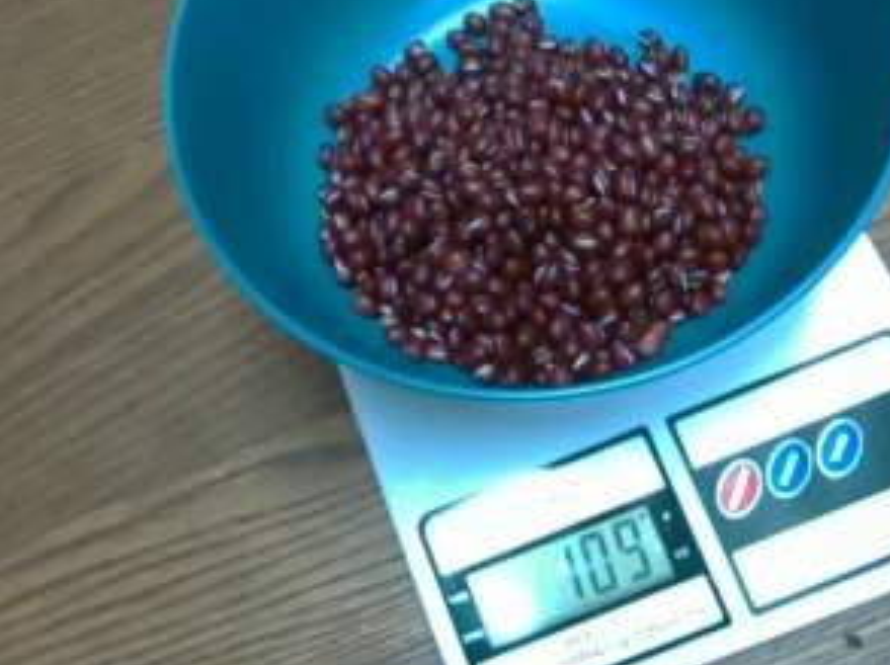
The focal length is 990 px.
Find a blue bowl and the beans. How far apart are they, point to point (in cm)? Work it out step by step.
Blue bowl: at (250, 56), depth: about 25.9 cm
Beans: at (545, 177), depth: about 25.7 cm
Difference across the image: about 8.4 cm
Depth difference = 25.9 - 25.7 = 0.2 cm
Distance = sqrt(difference across the image^2 + depth difference^2) = sqrt(8.4^2 + 0.2^2) = 8.4 cm
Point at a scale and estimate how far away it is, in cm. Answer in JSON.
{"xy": [833, 466], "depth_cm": 26.2}
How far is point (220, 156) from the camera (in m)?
0.24
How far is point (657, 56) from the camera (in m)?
0.28
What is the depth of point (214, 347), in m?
0.32
